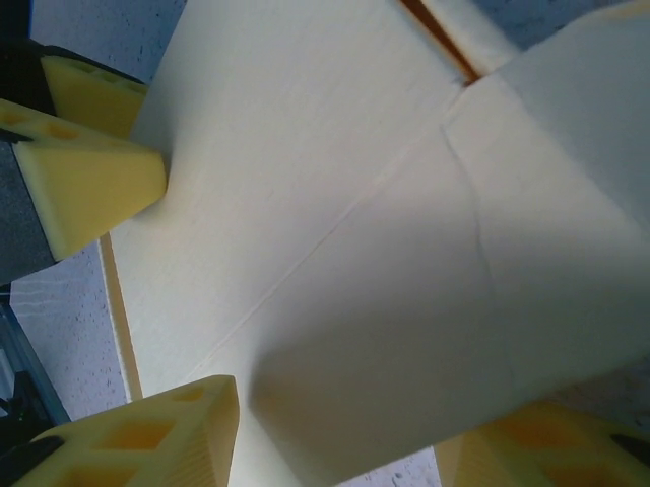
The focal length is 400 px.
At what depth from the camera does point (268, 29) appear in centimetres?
10.2

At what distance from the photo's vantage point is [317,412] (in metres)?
0.09

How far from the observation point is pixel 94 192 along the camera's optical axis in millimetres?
113

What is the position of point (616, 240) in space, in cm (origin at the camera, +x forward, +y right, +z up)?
(5.1, 3.8, 0.1)

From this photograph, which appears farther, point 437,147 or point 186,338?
point 186,338

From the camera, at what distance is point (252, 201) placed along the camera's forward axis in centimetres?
10.7

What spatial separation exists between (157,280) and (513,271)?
117 mm

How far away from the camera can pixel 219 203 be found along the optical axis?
0.12m

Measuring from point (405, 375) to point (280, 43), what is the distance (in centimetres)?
8.4

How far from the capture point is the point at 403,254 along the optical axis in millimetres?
75

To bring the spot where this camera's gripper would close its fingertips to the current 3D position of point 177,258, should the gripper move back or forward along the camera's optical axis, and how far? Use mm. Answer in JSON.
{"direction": "forward", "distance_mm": 38}

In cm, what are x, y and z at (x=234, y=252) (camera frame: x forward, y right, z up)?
(11.2, -2.6, -0.1)

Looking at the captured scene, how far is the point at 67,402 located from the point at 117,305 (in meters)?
0.26

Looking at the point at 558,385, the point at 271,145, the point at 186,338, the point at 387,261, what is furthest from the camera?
the point at 186,338

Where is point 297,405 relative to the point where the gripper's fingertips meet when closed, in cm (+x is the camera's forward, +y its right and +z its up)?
(0.6, -0.9, -0.5)

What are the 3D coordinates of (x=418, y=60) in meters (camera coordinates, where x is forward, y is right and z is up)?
(0.072, 0.017, 0.034)

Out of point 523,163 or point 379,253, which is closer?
point 523,163

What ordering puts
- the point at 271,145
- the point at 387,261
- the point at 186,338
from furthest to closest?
1. the point at 186,338
2. the point at 271,145
3. the point at 387,261

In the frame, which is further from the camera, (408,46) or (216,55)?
(216,55)

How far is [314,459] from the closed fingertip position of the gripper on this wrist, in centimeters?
1.8

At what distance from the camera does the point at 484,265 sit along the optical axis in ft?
0.21

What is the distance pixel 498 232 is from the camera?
62 mm

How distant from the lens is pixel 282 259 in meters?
0.10

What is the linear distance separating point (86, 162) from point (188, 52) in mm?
49

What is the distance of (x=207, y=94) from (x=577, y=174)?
10.3 centimetres

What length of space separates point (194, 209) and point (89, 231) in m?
0.03

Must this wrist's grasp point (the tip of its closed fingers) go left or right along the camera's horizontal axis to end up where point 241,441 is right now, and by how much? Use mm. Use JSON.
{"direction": "left", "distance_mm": 24}
